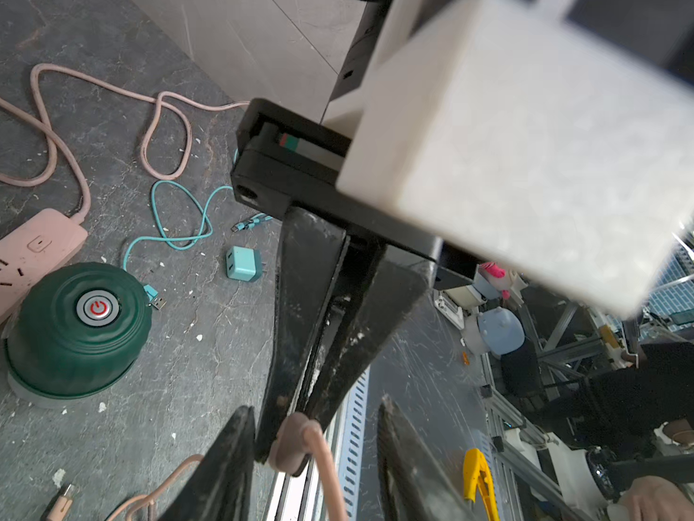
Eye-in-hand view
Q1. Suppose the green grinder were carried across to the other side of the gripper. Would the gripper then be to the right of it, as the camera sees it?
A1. no

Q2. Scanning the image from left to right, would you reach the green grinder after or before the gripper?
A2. before

